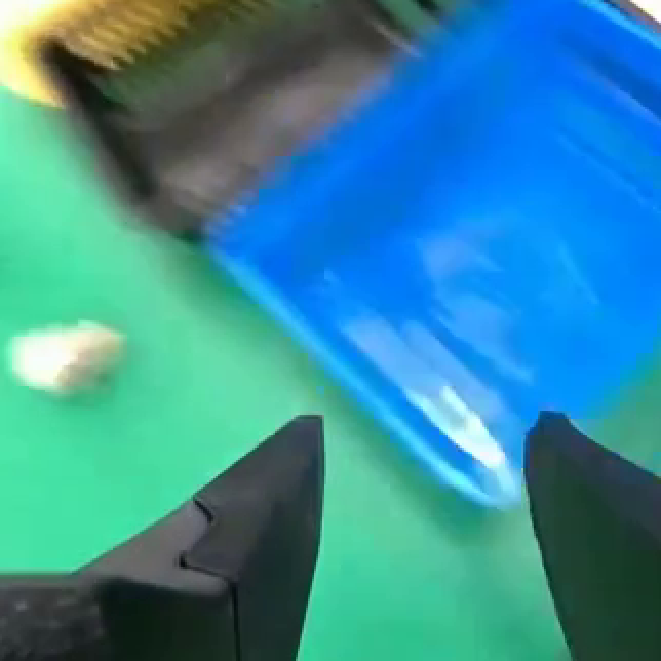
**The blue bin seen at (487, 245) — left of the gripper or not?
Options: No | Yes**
No

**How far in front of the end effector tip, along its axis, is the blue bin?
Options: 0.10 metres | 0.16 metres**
0.16 metres

